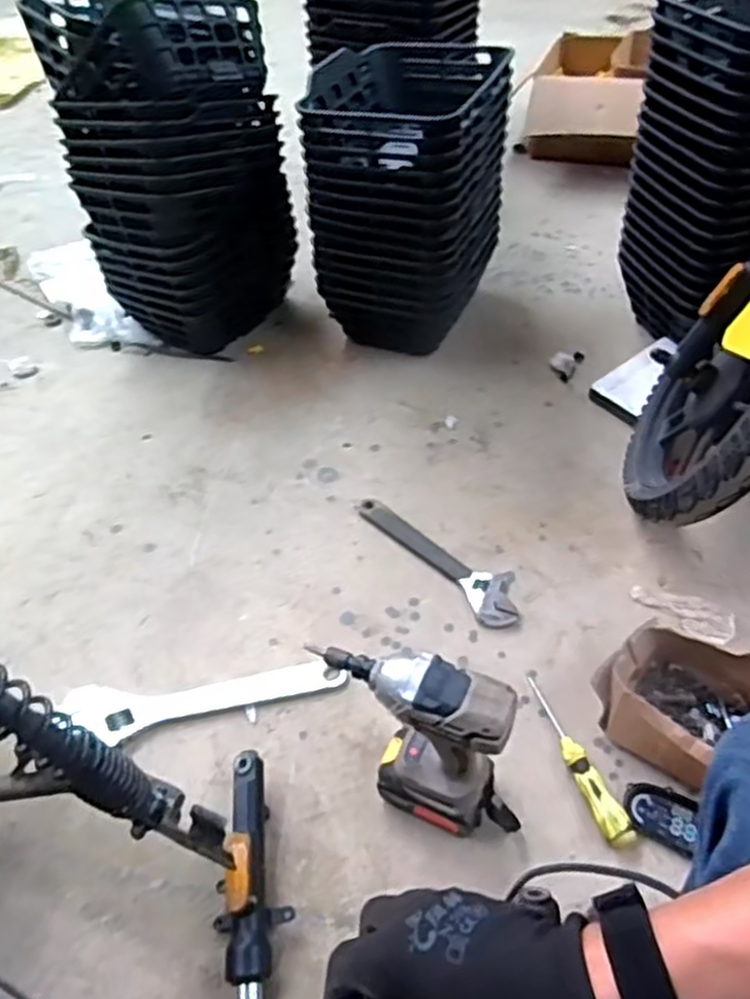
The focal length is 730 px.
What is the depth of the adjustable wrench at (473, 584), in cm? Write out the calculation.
Opposite edges: (373, 499), (515, 626)
True size parallel to the image plane ≈ 27.1 cm
Size in the image = √((515 - 373)² + (626 - 499)²) = 191 px
Distance from the camera = focal length × true size / size in the image = 730 × 27.1 / 191 = 103.6 cm
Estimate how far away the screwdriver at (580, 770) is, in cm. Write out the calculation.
Opposite edges: (532, 676), (621, 847)
True size parallel to the image plane ≈ 21.8 cm
Size in the image = √((621 - 532)² + (847 - 676)²) = 193 px
Distance from the camera = focal length × true size / size in the image = 730 × 21.8 / 193 = 82.5 cm
